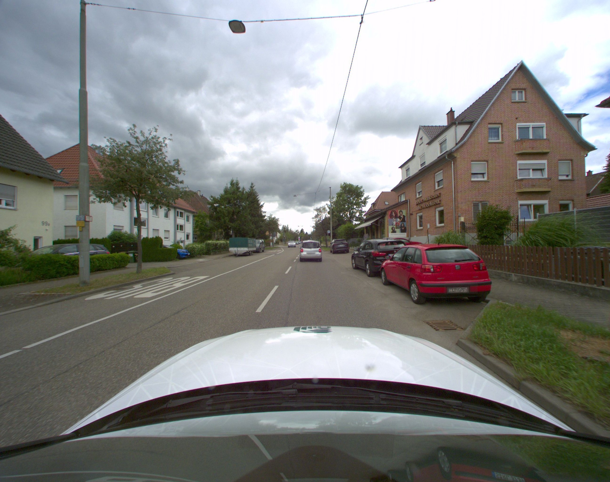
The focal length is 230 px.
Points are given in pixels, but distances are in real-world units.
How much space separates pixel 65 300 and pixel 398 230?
25744mm

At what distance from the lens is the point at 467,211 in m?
17.3

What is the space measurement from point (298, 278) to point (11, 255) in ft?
37.5

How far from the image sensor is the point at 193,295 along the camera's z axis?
254 inches

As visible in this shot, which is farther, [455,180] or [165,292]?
[455,180]

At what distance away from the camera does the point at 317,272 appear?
10.8 meters

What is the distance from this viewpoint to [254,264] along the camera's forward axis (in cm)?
1481

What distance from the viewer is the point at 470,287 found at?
5041 millimetres

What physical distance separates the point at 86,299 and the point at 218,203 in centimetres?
3751

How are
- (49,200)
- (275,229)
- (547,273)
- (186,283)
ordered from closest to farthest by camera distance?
(547,273) < (186,283) < (49,200) < (275,229)

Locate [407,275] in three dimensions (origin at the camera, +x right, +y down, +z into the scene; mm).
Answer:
(2451, 882, 5697)

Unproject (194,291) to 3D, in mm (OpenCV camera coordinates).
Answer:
(-3612, 1599, 7153)

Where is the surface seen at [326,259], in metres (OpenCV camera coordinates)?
(1.38, 1.57, 18.55)

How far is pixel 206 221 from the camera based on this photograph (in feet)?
132

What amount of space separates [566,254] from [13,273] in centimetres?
1848

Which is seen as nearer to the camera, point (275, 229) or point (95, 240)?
point (95, 240)

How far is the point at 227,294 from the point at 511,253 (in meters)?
9.38

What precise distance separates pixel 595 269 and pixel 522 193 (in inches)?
634

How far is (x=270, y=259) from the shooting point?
18253 millimetres

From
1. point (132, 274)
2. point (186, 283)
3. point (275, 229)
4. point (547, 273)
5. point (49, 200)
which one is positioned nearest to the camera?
point (547, 273)

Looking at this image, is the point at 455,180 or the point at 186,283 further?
the point at 455,180

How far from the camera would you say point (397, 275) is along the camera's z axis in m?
6.65

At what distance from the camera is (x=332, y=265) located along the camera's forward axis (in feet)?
45.5
